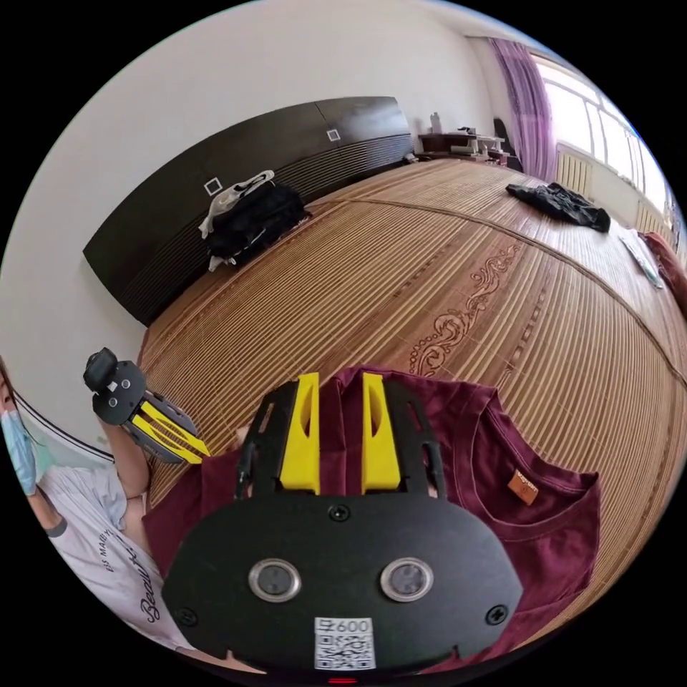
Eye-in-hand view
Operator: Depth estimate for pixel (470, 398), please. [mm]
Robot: 223 mm
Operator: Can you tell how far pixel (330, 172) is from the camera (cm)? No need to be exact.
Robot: 111 cm
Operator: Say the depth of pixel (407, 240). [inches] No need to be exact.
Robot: 18 in
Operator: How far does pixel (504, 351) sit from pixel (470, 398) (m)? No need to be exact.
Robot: 0.11 m
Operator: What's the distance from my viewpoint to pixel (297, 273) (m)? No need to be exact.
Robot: 0.54 m
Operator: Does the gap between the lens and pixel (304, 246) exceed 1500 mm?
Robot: no
